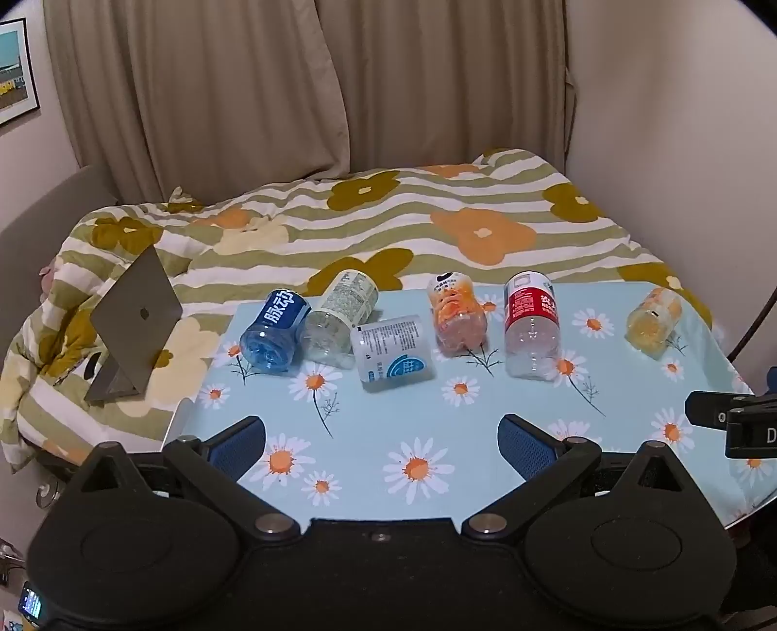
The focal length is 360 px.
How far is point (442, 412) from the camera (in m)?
0.355
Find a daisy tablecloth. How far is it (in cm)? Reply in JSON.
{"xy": [389, 437], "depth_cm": 34.1}
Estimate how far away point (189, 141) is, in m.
1.239
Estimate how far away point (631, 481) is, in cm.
6.5
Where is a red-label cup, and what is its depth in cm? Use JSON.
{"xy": [532, 324], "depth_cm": 35.3}
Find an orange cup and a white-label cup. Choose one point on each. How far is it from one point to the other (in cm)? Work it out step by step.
Orange cup: at (457, 310), depth ≈ 37.7 cm
White-label cup: at (394, 354), depth ≈ 35.5 cm
Gap across the image ≈ 8.1 cm
Depth gap = 37.7 - 35.5 = 2.2 cm
Straight-line distance = √(gap across the image² + depth gap²) = √(8.1² + 2.2²) = 8.4 cm
